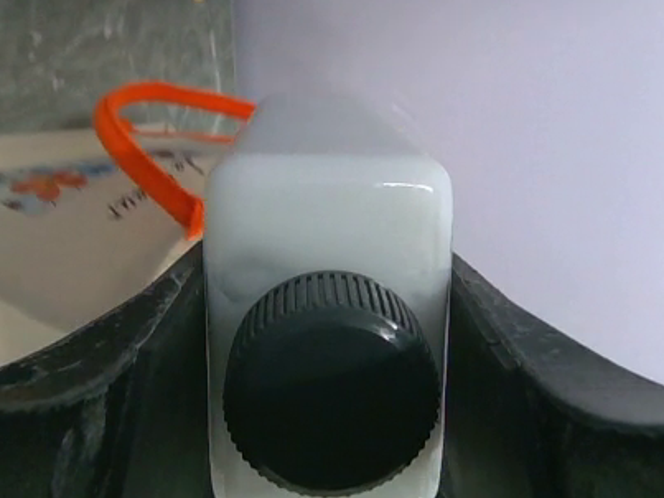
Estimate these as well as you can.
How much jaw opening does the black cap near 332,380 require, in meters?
0.034
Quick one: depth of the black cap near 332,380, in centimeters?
10.0
